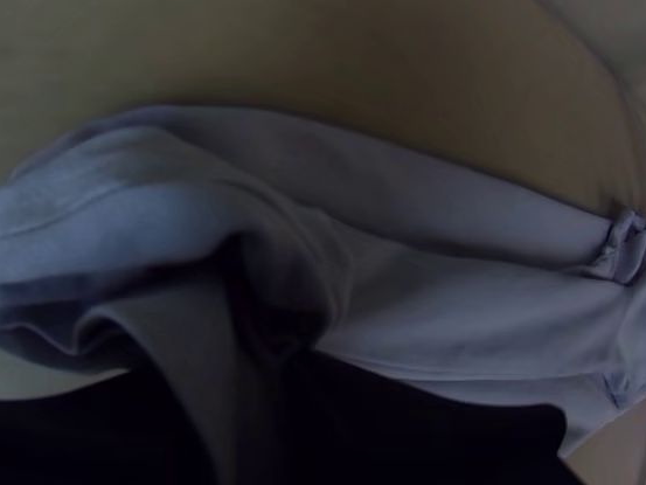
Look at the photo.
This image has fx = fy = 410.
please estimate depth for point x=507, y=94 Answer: 24.3 cm
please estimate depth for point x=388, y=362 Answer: 15.5 cm
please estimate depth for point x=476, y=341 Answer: 17.9 cm
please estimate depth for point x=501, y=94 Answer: 23.9 cm
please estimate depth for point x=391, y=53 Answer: 19.1 cm
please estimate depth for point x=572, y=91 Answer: 31.7 cm
